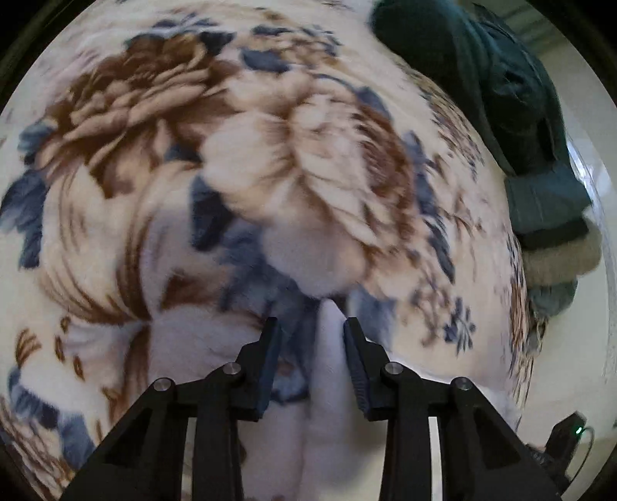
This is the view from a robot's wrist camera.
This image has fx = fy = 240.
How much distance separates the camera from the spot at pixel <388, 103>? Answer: Relative to the camera, the spot at pixel <388, 103> sits at a depth of 21.5 centimetres.
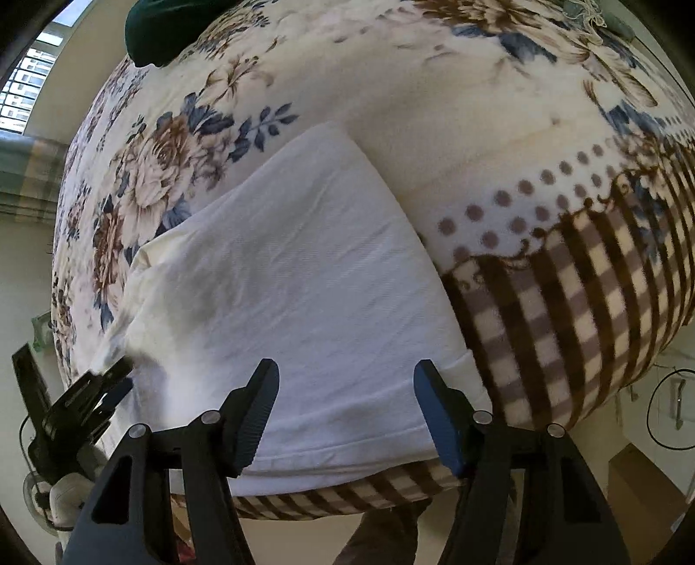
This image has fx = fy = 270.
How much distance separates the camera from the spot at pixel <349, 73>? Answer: Relative to the camera, the spot at pixel <349, 73> sits at a depth of 19.7 centimetres.
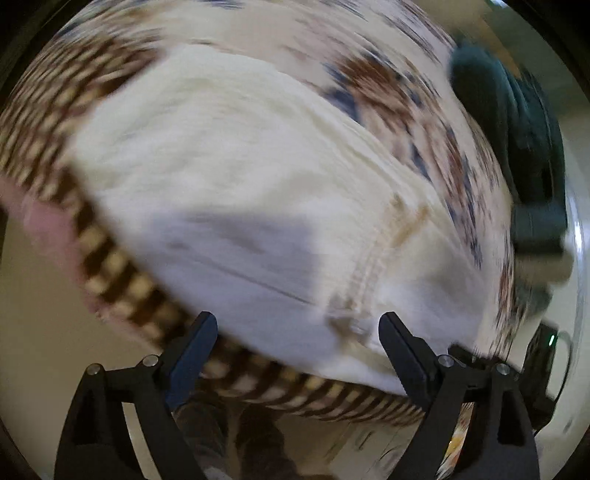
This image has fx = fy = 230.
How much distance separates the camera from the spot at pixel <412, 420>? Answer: Relative to the camera, the spot at pixel <412, 420> sits at a depth of 27.0 centimetres.
